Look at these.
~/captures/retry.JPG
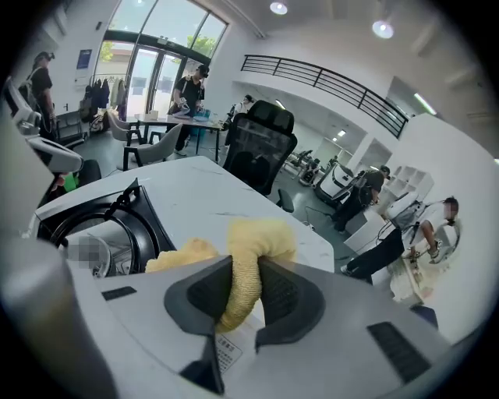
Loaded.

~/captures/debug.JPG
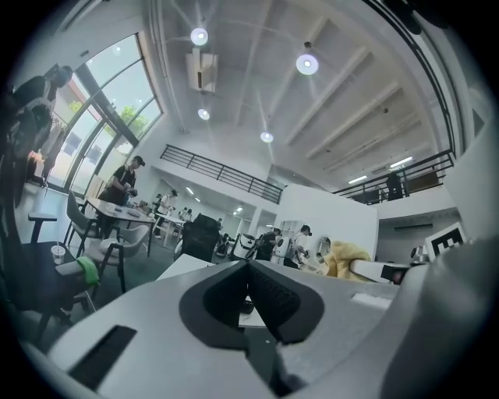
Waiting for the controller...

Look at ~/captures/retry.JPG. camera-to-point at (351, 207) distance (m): 1.78
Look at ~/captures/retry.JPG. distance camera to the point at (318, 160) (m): 3.35
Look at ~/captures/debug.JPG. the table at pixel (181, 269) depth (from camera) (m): 0.66
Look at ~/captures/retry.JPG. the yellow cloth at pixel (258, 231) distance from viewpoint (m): 0.11
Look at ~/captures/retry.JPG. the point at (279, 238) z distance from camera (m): 0.11
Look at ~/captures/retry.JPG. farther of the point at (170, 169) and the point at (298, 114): point at (298, 114)
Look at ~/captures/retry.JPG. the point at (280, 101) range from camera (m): 3.97
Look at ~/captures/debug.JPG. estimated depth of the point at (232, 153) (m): 5.47
